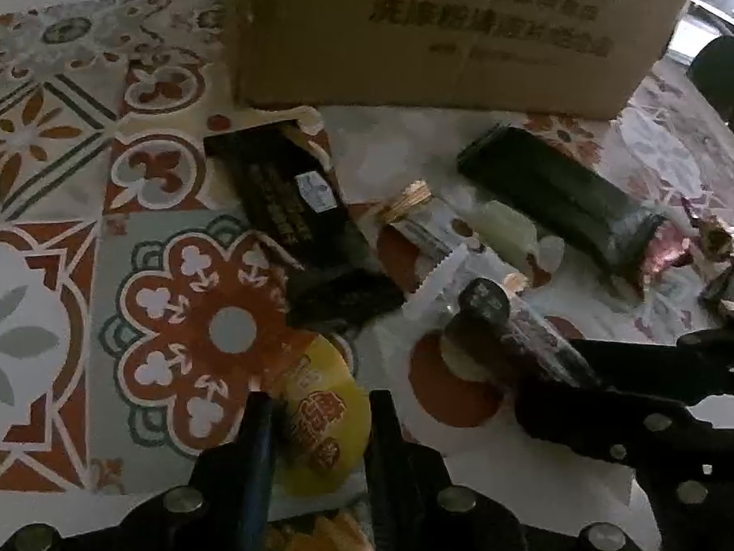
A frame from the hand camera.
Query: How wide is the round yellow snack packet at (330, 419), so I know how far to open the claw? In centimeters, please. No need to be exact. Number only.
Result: 2
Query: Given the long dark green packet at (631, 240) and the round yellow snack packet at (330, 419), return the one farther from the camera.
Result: long dark green packet
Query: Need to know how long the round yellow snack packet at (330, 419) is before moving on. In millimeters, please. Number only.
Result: 39
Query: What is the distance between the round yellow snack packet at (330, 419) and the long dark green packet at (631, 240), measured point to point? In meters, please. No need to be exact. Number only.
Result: 0.15
